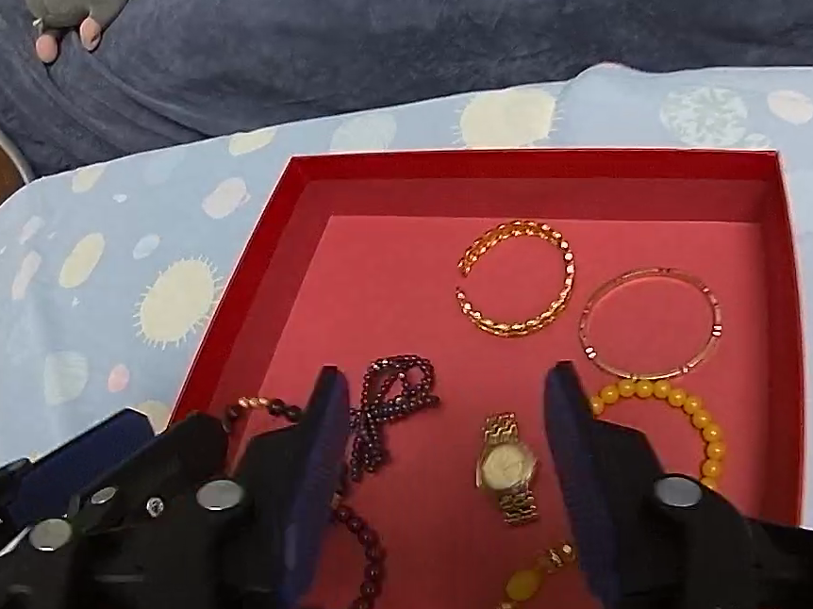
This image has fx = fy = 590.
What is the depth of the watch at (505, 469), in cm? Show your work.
True span ≈ 2.3 cm
Edges: (476, 469), (536, 469)
Span in pixels = 536 − 476 = 60 px
Depth = focal length × true span ÷ span in pixels = 590 × 2.3 ÷ 60 = 22.6 cm
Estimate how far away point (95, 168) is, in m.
0.483
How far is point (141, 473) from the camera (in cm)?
11.9
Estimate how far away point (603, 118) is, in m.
0.323
